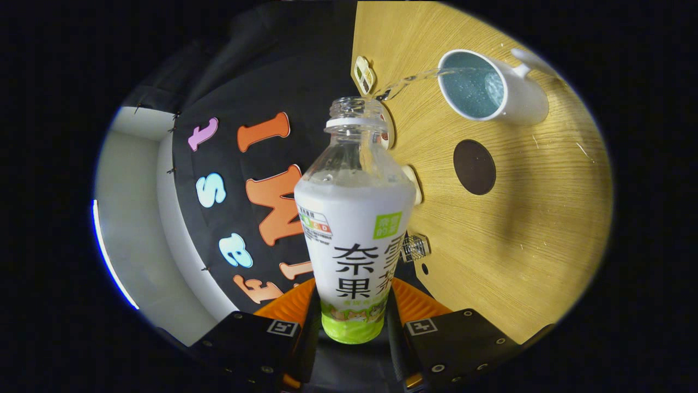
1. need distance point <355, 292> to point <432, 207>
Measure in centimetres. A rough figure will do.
37 centimetres.
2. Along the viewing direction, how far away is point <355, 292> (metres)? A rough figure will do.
0.09 metres.
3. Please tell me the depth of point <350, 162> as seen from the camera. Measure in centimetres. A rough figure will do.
7 centimetres.
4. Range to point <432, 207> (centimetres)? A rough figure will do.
40 centimetres.
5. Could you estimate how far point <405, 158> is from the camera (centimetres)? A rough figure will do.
46 centimetres.
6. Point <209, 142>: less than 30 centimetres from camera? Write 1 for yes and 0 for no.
0
